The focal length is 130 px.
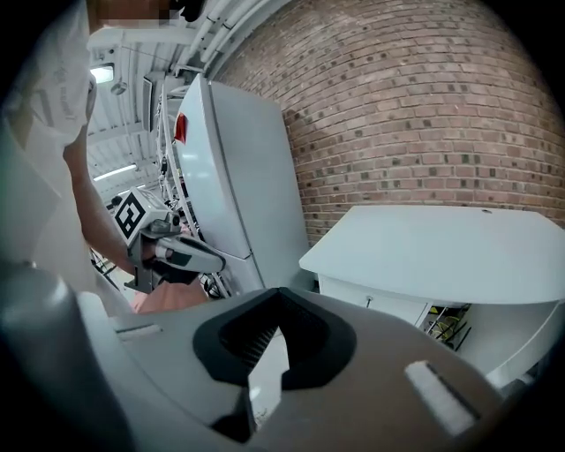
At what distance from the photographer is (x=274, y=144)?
0.707 meters

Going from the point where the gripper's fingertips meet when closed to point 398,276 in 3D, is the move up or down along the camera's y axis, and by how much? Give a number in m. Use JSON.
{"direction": "down", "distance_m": 0.058}

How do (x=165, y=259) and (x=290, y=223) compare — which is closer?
(x=165, y=259)

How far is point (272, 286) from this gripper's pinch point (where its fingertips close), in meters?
0.684

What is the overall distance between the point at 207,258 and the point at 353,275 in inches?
11.36

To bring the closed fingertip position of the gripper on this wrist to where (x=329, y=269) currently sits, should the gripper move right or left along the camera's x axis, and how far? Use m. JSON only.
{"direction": "right", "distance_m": 0.126}

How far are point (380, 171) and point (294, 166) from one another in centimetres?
56.1

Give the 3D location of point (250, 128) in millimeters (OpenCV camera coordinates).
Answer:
(-150, -470, 566)

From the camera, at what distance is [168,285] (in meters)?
0.549

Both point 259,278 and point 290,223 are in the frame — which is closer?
point 259,278

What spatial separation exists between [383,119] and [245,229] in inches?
34.61

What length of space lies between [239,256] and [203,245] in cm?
40.4

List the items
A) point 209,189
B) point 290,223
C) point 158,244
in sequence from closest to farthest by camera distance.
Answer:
point 158,244, point 209,189, point 290,223

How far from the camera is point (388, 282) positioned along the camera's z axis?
0.696 ft

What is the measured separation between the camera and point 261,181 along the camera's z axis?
64.2cm

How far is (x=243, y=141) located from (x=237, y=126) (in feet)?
0.250

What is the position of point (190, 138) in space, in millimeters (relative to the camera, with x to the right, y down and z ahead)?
(-435, -413, 503)

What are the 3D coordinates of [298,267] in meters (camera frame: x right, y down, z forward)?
(0.132, 0.321, 0.933)

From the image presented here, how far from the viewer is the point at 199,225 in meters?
0.860

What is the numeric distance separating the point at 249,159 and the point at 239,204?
0.222 metres

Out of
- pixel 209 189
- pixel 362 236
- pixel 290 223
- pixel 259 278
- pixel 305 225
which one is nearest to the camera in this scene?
pixel 362 236

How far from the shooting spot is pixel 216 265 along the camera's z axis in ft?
0.604

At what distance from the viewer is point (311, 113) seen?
2.248ft

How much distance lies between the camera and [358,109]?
20.39 inches

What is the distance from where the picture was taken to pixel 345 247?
372 mm

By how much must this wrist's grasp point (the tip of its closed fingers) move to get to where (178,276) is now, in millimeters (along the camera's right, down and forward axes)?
(-163, 36, 75)

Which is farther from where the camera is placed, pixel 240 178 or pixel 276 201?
pixel 276 201
